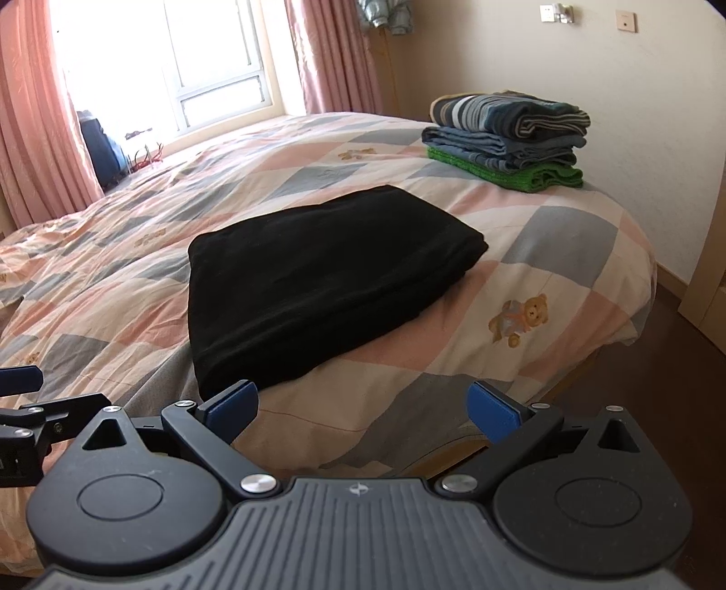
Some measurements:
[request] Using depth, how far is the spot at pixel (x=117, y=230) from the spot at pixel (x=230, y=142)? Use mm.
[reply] 747
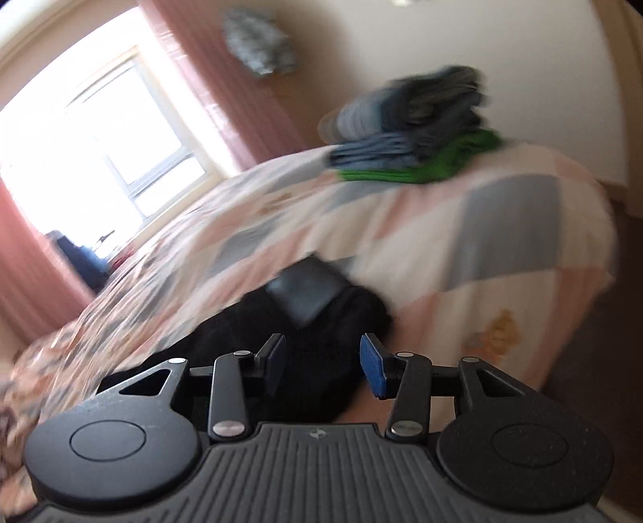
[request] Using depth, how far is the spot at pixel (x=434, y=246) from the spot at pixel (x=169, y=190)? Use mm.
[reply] 2914
